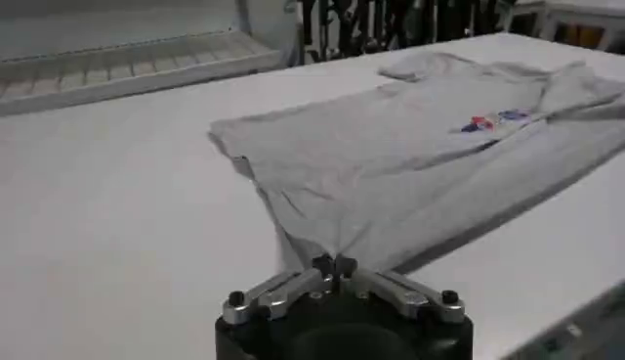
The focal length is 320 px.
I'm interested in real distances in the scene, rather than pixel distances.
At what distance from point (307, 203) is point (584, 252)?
0.767 ft

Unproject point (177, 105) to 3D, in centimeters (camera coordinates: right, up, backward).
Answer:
(-22.5, 13.0, -53.0)

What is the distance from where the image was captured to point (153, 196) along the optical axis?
1.110ft

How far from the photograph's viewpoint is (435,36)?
136.1 cm

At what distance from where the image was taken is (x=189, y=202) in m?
0.33

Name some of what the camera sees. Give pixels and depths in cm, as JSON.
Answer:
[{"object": "T-shirt", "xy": [410, 157], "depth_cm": 36.1}, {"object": "cloth", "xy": [337, 220], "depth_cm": 28.2}]

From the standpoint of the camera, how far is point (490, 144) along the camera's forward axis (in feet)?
1.27

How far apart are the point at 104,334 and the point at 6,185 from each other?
269 millimetres

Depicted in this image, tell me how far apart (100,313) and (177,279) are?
0.180 feet

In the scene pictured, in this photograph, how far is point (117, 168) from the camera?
38.2 centimetres

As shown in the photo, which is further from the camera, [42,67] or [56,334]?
[42,67]

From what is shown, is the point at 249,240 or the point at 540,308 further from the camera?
the point at 249,240

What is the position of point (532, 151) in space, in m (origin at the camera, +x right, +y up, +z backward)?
(0.255, 0.038, -0.372)

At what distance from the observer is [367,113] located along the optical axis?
472mm

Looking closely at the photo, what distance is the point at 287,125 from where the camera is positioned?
1.460 ft

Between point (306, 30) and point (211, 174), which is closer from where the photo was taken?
point (211, 174)

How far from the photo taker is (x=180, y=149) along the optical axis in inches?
16.33

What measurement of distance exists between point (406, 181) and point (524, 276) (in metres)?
0.13
